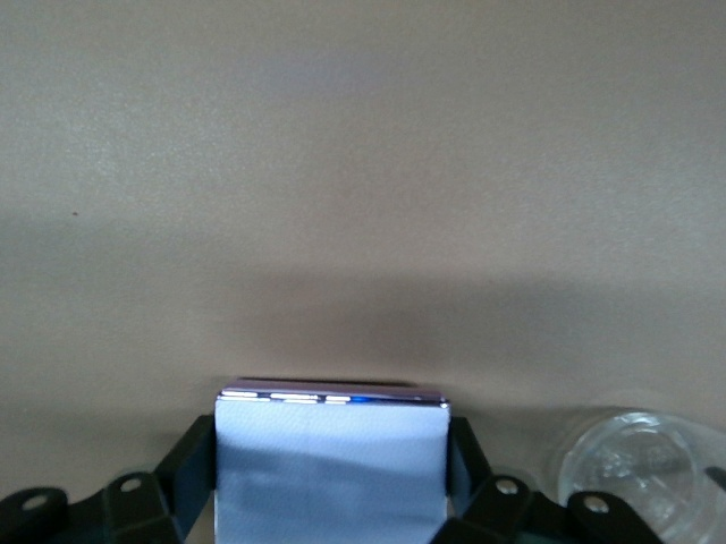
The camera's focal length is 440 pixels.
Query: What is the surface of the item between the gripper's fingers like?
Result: It looks finely textured, with a darker shadow across its lower part.
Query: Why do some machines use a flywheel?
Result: A flywheel stores energy as it spins, which helps keep the machine's speed steady.
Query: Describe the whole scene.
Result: A black gripper has a pale blue, flat-faced item with a shiny purplish edge between its fingers. A clear, round glass or plastic container is at the lower right. The background is a mostly bare greyish-beige surface with soft shadows across it.
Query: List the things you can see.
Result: Black gripper fingers, a pale blue flat-faced item, a clear round container, a greyish-beige surface
Query: Need to know if the point near x=331, y=469 is further from the camera than the spot at pixel x=572, y=393. (yes/no)
Result: no
Query: Of the two, the spot at pixel x=390, y=213 and the spot at pixel x=613, y=503, which is closest to the camera?
Result: the spot at pixel x=613, y=503
Query: Estimate the camera's range to the spot at pixel x=92, y=405. Give it in mm.
Result: about 150 millimetres
